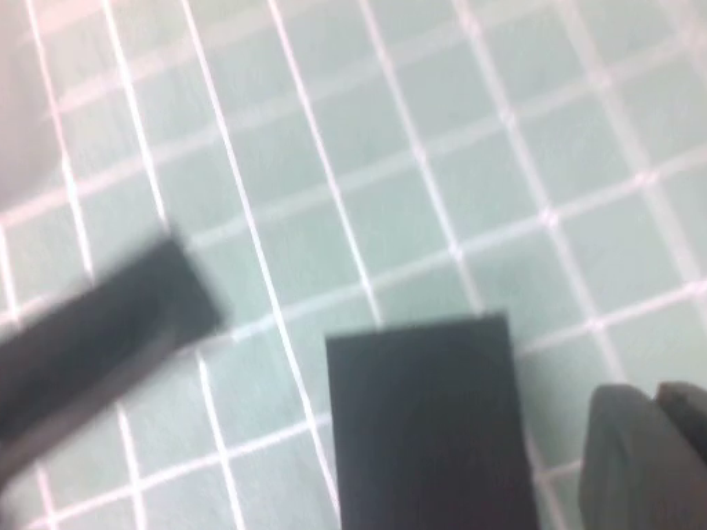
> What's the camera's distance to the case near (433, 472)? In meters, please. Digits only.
0.296
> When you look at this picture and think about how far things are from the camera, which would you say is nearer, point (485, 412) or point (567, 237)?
point (485, 412)
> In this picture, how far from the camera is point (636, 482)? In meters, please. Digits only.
0.084
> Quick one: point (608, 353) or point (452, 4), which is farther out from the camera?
point (452, 4)
